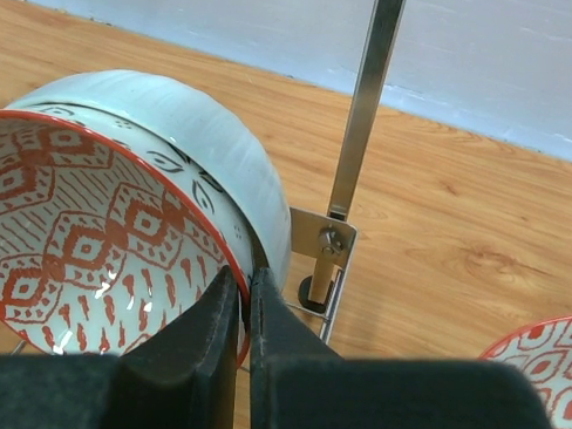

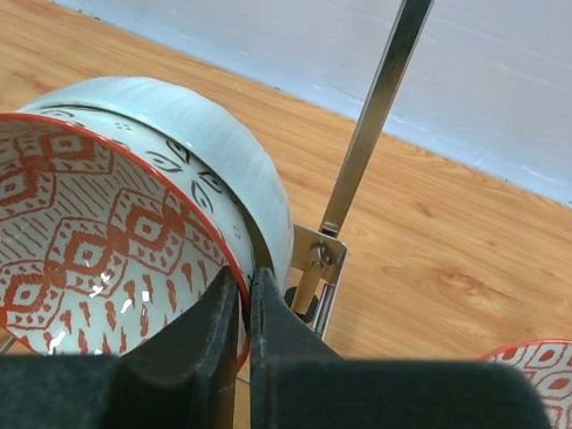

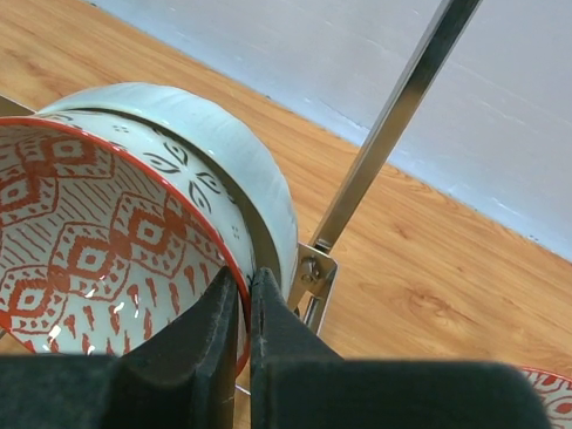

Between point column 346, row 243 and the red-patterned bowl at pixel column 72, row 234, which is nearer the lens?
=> red-patterned bowl at pixel column 72, row 234
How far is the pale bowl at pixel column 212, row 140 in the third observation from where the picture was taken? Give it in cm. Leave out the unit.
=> 14.1
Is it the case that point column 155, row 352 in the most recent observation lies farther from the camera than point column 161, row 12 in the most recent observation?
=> Nope.
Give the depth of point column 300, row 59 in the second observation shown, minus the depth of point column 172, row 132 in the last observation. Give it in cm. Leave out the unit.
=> 33.0
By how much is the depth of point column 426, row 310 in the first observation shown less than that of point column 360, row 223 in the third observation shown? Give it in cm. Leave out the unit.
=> 10.6
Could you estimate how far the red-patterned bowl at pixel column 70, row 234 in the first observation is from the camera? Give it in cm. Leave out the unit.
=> 17.8
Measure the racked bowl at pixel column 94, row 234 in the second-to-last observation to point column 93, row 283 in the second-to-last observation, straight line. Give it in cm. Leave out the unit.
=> 2.0
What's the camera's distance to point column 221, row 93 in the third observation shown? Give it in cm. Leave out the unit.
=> 44.6
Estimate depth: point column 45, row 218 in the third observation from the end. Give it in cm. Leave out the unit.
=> 17.3
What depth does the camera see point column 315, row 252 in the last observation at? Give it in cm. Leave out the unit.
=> 23.1
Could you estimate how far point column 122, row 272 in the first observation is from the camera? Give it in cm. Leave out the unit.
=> 18.4
